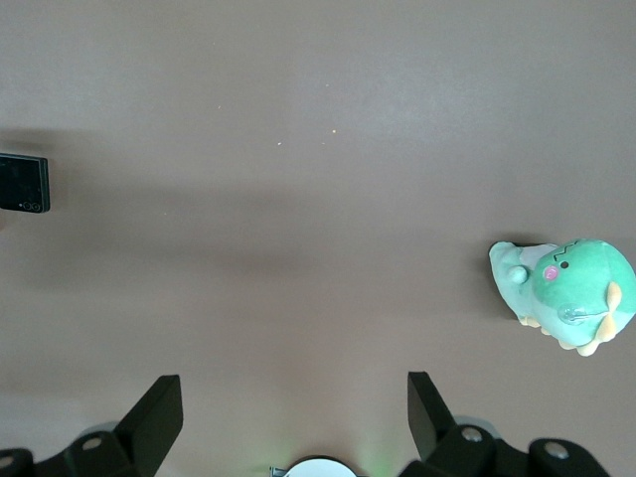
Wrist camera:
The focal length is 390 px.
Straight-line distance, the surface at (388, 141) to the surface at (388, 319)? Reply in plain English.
Estimated: 27.5cm.

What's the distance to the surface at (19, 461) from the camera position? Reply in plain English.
It's about 9.6cm away.

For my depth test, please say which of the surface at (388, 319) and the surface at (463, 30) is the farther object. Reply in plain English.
My answer is the surface at (388, 319).

